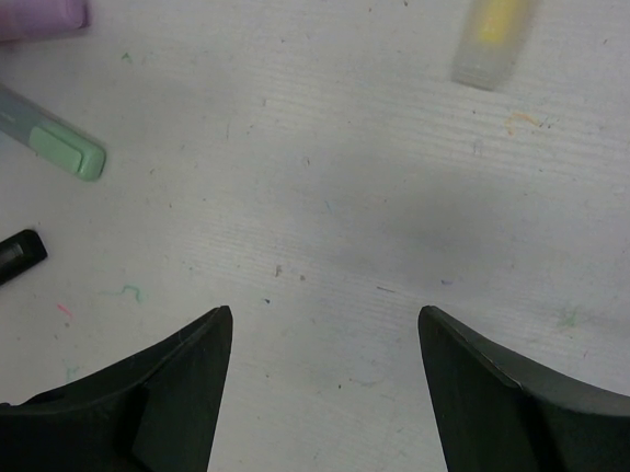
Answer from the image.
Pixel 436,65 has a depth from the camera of 8.3 inches.
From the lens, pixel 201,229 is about 10.4 inches away.
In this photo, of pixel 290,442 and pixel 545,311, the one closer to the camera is pixel 545,311.
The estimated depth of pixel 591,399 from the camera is 2.7 inches.
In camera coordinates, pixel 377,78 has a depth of 8.7 inches.
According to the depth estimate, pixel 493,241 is 8.5 inches from the camera.
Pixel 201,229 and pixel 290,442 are 5.7 inches apart.
